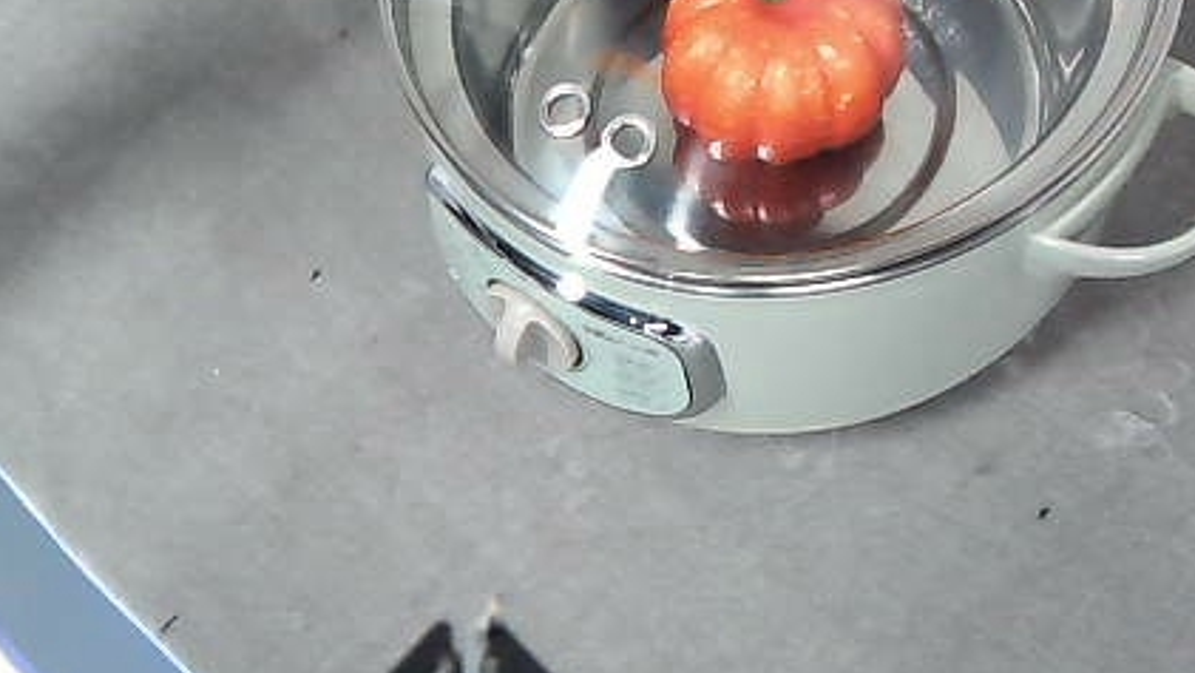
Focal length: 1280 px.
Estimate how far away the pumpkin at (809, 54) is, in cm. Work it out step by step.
True size ≈ 7.8 cm
Endpoints: (663, 75), (905, 41)
Size in the image = √((905 − 663)² + (75 − 41)²) = 244 px
Depth = focal length × true size ÷ size in the image = 1280 × 7.8 ÷ 244 = 40.9 cm
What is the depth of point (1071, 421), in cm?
46.3
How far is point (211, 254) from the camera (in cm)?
56.1
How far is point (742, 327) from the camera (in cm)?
37.5
